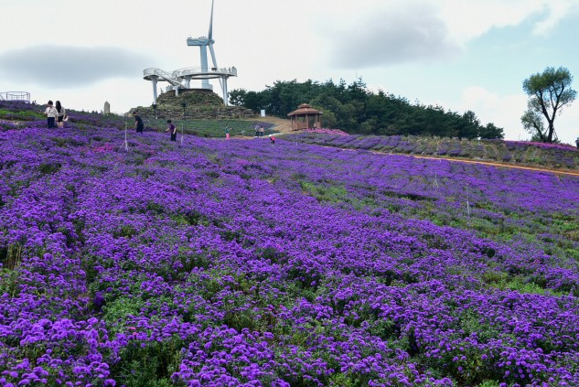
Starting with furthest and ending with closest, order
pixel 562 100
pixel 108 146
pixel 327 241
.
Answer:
pixel 562 100 → pixel 108 146 → pixel 327 241

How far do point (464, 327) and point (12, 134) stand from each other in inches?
732

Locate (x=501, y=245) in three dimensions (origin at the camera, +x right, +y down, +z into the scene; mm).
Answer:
(6962, 1710, 16964)

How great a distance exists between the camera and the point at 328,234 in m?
14.5

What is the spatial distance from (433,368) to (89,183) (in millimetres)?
11194

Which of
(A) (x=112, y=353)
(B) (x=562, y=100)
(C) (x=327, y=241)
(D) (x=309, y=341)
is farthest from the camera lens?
(B) (x=562, y=100)

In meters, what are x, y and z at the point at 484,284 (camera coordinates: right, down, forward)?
(4.63, 2.15, 12.29)

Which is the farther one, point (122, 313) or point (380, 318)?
point (380, 318)

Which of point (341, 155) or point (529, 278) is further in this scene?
point (341, 155)

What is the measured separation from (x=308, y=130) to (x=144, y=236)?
55.2 m

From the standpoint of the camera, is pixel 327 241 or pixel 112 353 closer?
pixel 112 353

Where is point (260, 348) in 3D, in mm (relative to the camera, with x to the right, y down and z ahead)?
(-401, 2103, 6969)

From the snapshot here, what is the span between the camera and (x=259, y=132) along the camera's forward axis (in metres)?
58.6

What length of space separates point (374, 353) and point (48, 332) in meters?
4.44

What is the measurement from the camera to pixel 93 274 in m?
9.24

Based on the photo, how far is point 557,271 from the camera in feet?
46.2

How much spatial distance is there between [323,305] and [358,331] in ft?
4.63

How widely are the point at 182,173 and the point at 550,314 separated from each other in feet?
44.3

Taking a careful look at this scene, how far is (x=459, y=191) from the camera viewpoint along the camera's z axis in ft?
99.9

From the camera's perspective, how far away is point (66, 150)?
1931 cm

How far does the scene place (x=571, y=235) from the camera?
74.7ft

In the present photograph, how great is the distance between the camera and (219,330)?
711 centimetres

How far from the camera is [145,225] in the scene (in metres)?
11.8
